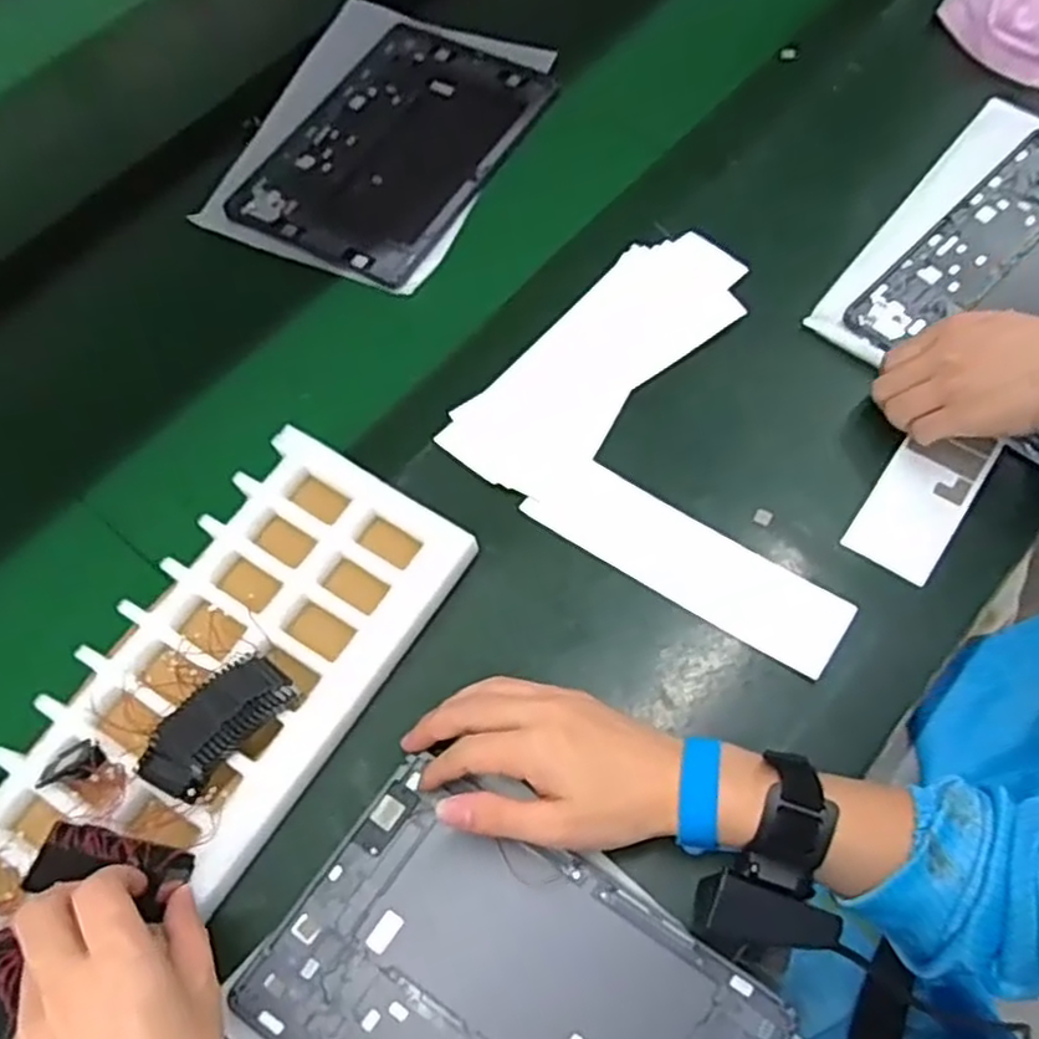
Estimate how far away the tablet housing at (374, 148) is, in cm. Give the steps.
Endpoints: (194, 219), (554, 54)
Real span ≈ 32.7 cm
Apparent span = √((554 - 194)² + (219 - 54)²) = 396 px
Focal length ≈ 810 px
Distance = focal length × real span / apparent span = 810 × 32.7 / 396 = 66.9 cm
